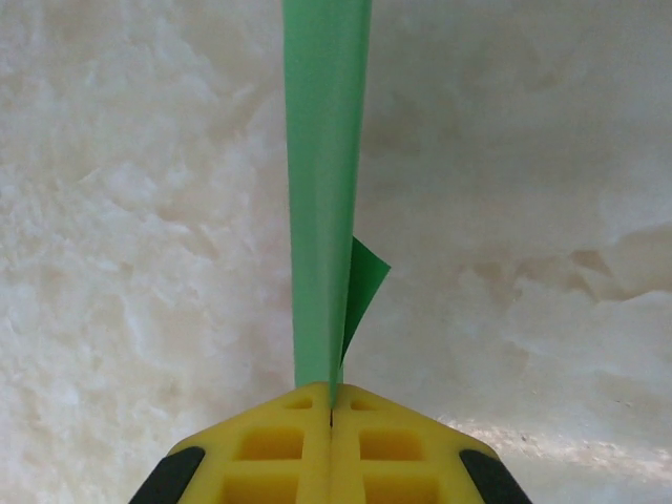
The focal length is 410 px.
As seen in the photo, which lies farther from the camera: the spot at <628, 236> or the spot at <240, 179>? the spot at <240, 179>
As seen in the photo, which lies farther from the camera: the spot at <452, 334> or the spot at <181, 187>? the spot at <181, 187>
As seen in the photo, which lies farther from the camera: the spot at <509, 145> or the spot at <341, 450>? the spot at <509, 145>
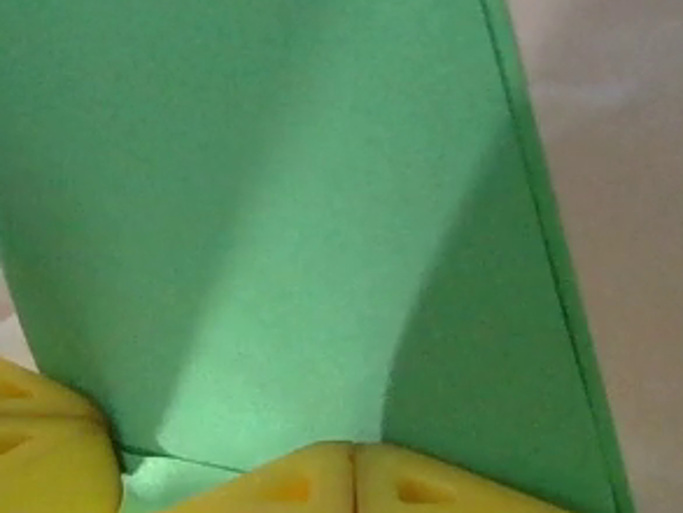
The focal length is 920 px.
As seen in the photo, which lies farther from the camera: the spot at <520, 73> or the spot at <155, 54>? the spot at <155, 54>
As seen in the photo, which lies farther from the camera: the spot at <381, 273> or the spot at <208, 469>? the spot at <208, 469>
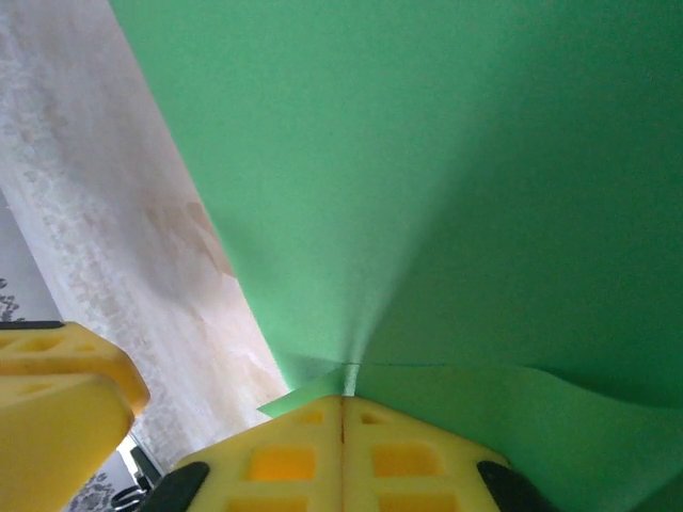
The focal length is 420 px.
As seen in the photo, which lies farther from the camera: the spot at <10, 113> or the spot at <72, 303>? the spot at <72, 303>
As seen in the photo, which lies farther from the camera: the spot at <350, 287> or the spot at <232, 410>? the spot at <232, 410>
